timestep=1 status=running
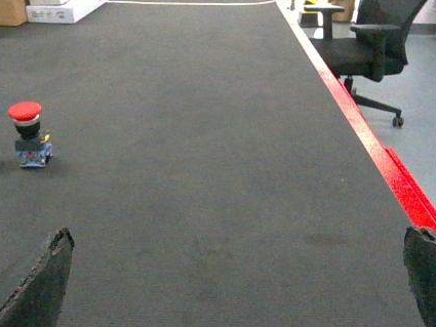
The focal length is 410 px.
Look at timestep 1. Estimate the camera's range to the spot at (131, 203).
Around 0.460 meters.
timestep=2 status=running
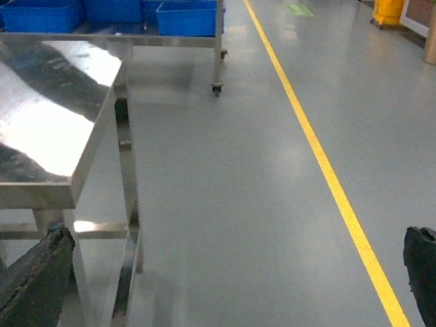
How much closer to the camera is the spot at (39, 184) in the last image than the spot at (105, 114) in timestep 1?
0.179 meters.
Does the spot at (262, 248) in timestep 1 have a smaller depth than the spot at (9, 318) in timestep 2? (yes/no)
No.
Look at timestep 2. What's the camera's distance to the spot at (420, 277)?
Around 0.098 meters.
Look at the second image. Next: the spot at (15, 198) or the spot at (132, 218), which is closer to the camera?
The spot at (15, 198).
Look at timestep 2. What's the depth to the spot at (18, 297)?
Around 0.073 meters.
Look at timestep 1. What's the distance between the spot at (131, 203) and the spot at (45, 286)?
Around 0.381 meters.
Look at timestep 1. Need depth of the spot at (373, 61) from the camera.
Around 2.052 meters.
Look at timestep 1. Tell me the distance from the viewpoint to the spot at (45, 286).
Around 0.084 meters.
